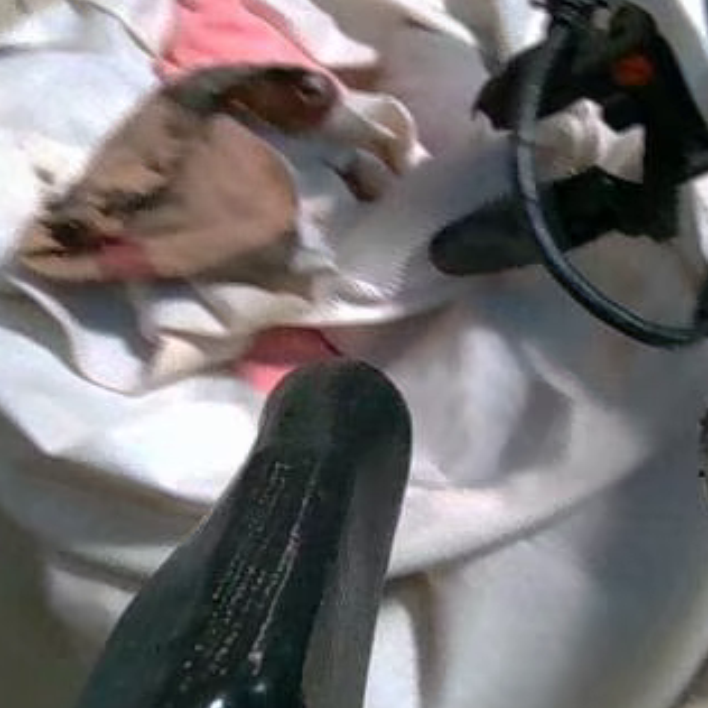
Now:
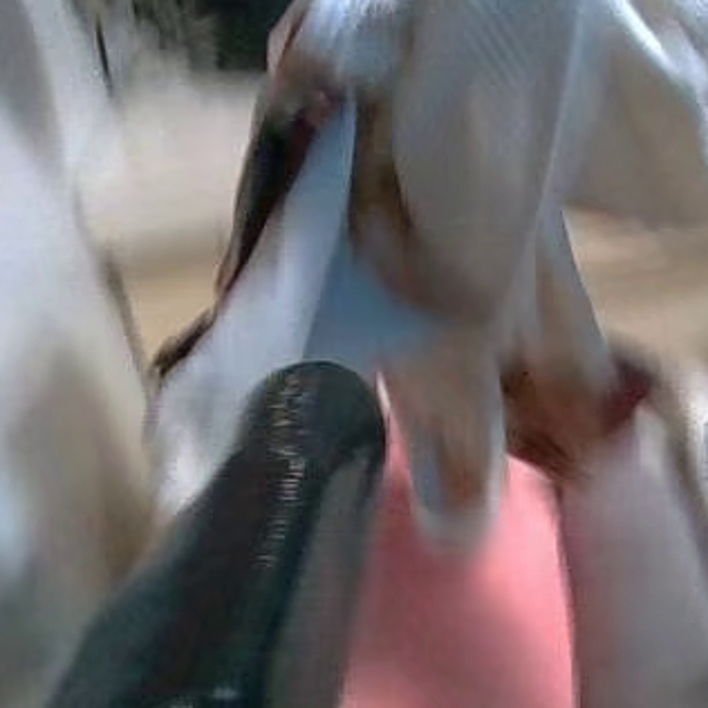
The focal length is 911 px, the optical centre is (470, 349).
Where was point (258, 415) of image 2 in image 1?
on the gripper
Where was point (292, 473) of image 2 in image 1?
on the gripper
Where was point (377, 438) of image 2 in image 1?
on the gripper
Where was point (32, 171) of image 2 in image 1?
out of view
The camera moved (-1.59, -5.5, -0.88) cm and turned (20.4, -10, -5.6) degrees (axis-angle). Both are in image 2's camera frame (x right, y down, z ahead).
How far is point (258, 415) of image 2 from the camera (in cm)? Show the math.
In image 1: it moves with the camera, so can't triangulate
Depth by eye ≈ 8.7 cm
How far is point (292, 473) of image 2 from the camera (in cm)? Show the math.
In image 1: it moves with the camera, so can't triangulate
Depth by eye ≈ 7.4 cm
